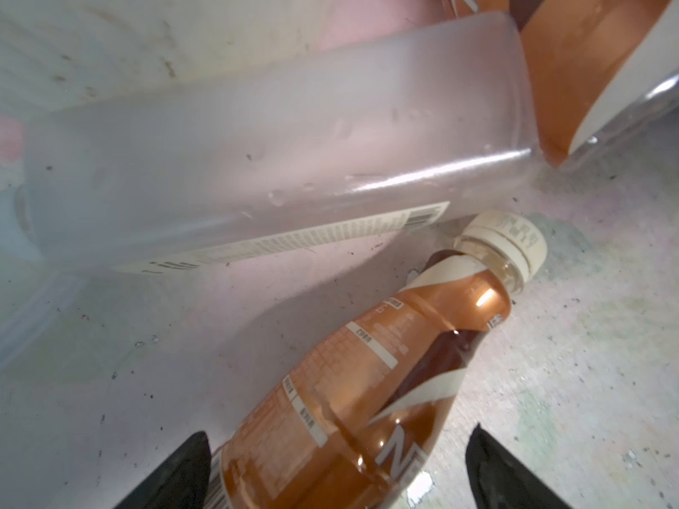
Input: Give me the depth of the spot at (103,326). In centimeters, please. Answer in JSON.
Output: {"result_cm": 15.3}
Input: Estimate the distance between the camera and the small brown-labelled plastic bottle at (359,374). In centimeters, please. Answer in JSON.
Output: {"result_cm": 8.7}
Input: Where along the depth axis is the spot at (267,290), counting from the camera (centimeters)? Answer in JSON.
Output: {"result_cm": 14.9}
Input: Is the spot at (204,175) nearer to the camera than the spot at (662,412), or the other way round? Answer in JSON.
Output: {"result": "spot at (204,175)"}
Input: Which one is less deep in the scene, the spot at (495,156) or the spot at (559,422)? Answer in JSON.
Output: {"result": "spot at (495,156)"}
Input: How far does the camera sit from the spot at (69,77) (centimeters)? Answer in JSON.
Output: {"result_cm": 9.5}
